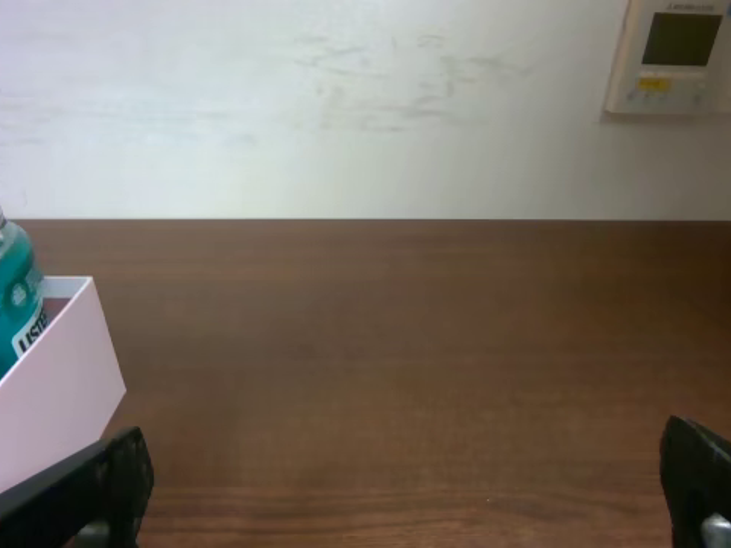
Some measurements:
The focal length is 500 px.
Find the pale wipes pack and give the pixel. I can't find the pale wipes pack in this picture.
Give a pixel on the white wall, and its distance along the optical axis in inches. (287, 107), 22.0 inches
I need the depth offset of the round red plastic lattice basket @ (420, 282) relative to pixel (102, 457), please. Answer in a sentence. I can't find the round red plastic lattice basket in this picture.
Where in the image do you see the wall controller, and how far from the camera (in inches)? (696, 54), 20.9 inches
